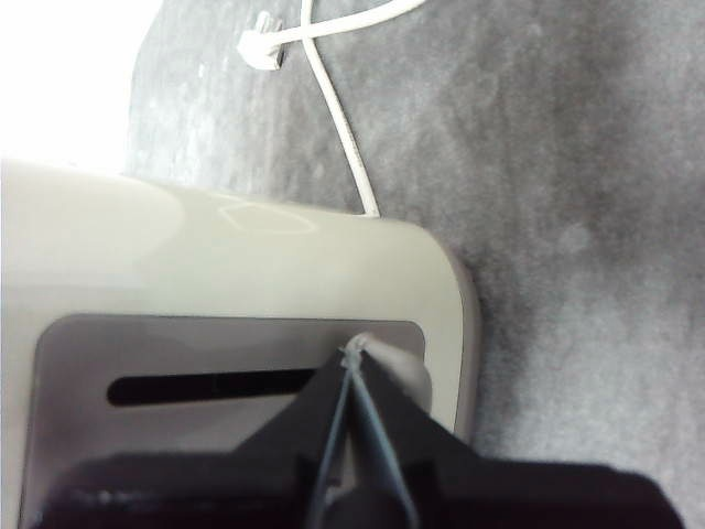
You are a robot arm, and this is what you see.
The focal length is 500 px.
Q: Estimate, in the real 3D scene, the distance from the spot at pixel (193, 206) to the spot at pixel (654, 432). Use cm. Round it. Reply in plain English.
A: Roughly 15 centimetres.
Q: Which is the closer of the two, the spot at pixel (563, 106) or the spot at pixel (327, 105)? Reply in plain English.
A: Pretty sure it's the spot at pixel (563, 106).
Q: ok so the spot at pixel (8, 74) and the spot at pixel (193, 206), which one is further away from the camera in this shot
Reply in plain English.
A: My answer is the spot at pixel (8, 74).
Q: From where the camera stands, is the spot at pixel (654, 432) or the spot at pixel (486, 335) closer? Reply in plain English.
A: Pretty sure it's the spot at pixel (654, 432).
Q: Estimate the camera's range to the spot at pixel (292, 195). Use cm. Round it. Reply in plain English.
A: Depth: 37 centimetres.
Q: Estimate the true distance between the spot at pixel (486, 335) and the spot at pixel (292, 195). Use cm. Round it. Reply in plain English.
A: They're about 21 centimetres apart.
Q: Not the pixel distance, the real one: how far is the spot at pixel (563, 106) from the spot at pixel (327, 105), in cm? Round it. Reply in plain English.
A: That's roughly 18 centimetres.
